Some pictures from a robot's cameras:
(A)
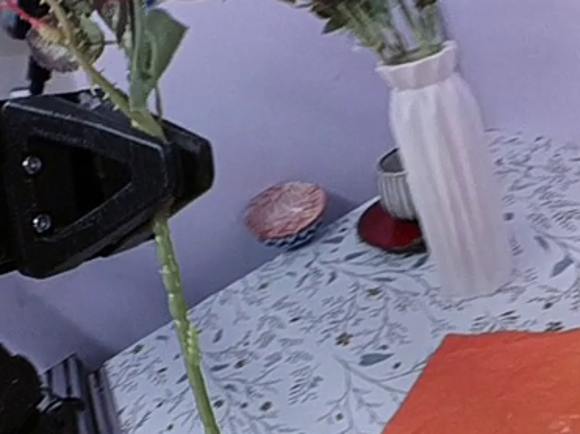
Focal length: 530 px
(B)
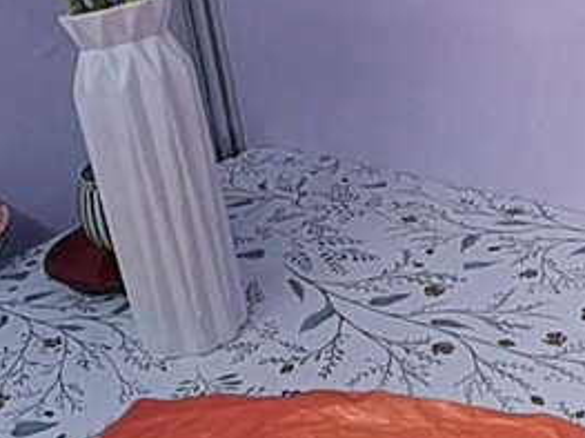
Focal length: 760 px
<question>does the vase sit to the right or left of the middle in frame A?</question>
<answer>right</answer>
